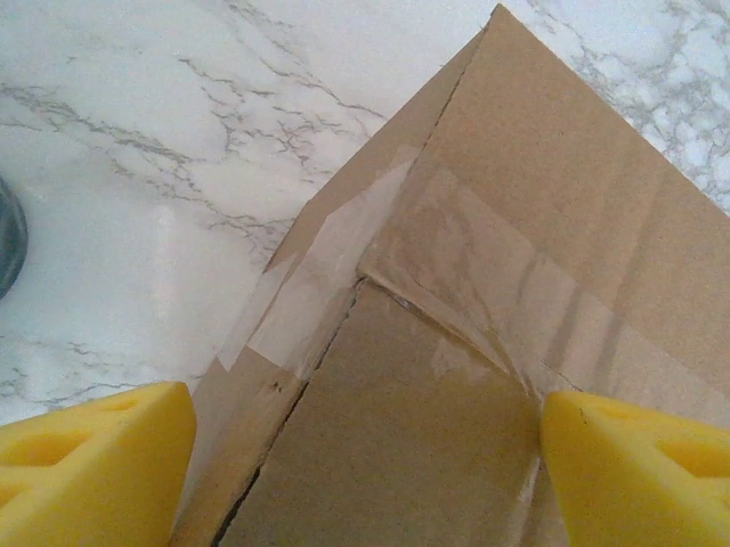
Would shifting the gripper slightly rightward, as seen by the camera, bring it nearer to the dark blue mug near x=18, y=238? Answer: no
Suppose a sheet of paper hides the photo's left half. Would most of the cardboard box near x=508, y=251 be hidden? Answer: no
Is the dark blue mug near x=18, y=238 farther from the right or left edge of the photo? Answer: right
